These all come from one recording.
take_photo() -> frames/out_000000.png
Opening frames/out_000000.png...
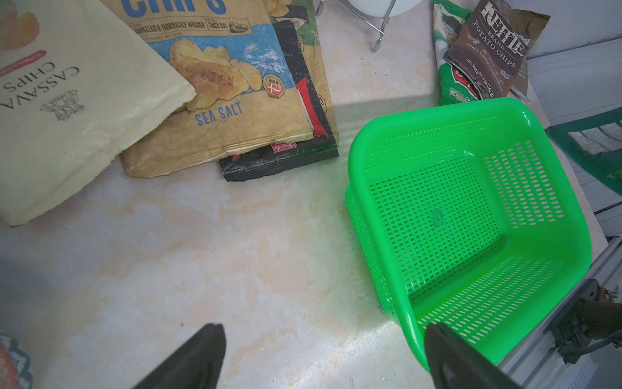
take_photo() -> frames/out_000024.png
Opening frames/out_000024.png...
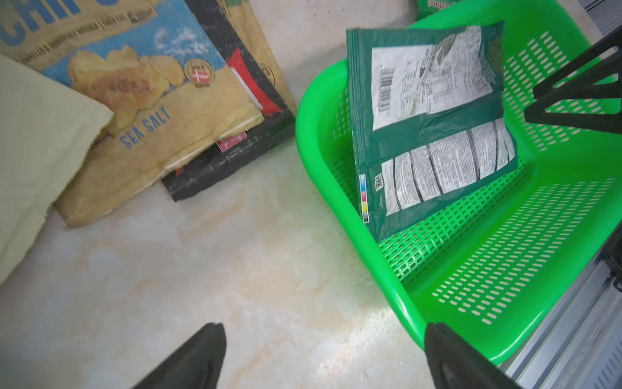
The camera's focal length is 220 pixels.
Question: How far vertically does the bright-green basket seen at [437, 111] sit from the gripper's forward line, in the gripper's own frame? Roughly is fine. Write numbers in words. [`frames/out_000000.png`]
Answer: Up six centimetres

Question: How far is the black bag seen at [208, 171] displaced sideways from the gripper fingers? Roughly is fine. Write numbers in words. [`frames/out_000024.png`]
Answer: Left twelve centimetres

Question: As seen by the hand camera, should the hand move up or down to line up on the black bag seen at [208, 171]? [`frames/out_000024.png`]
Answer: Up

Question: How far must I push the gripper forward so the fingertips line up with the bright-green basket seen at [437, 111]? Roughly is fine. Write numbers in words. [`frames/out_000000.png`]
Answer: Twenty-two centimetres

